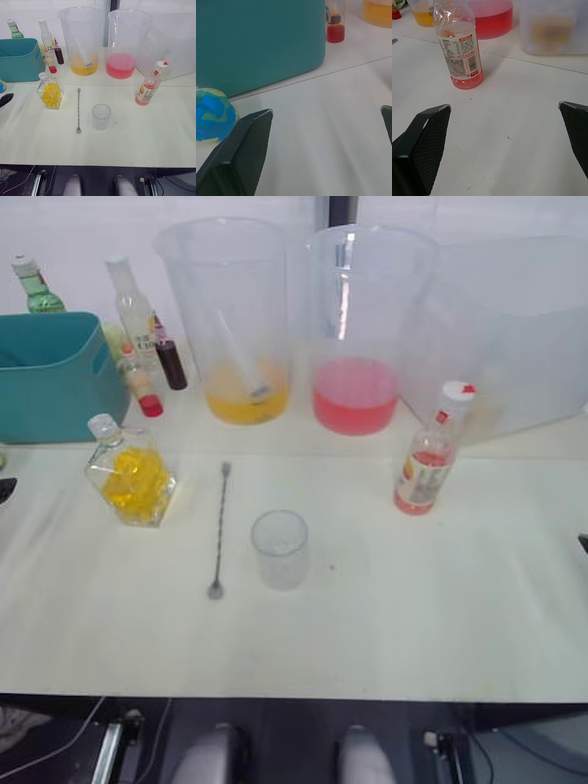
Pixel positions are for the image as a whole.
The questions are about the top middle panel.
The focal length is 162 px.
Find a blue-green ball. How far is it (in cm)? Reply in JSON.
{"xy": [207, 114], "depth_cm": 18.3}
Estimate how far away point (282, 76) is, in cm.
26.9
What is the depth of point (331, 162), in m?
0.178
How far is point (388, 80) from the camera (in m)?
0.259
